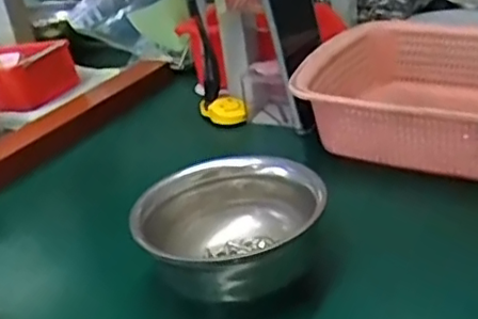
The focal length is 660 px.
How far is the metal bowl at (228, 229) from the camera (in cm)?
45.1
